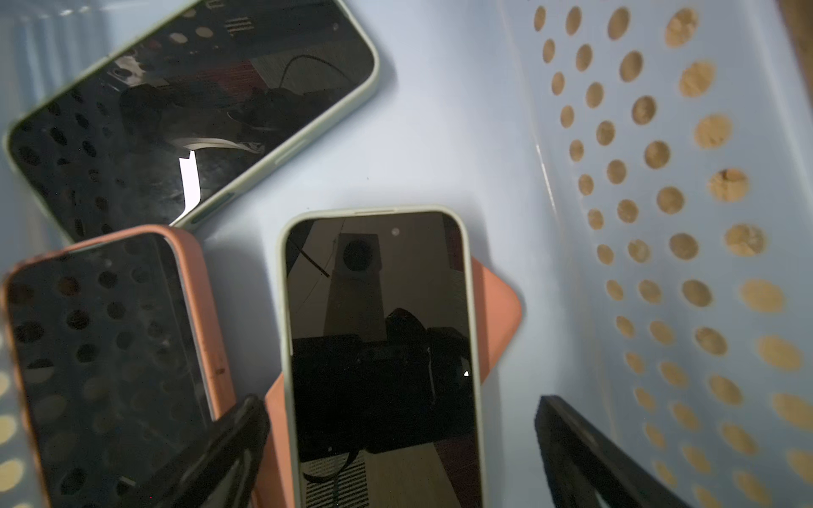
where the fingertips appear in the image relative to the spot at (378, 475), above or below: Above
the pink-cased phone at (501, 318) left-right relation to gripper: Right
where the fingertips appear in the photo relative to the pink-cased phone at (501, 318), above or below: Below
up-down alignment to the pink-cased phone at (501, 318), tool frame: Up 4 millimetres
